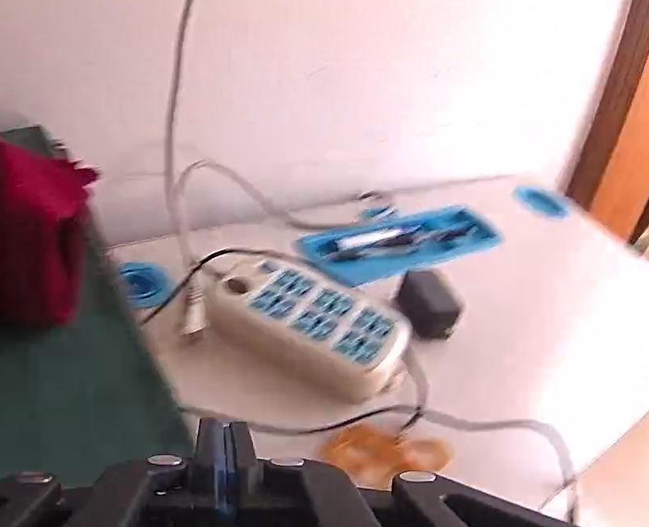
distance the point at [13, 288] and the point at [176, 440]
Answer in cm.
11.1 centimetres.
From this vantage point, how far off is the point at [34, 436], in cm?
24.7 centimetres.
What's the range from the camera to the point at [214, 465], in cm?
10.3 centimetres.
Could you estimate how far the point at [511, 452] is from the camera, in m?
0.472 metres.
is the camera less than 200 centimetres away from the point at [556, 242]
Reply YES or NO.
YES.
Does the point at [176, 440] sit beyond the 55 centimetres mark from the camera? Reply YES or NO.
NO.
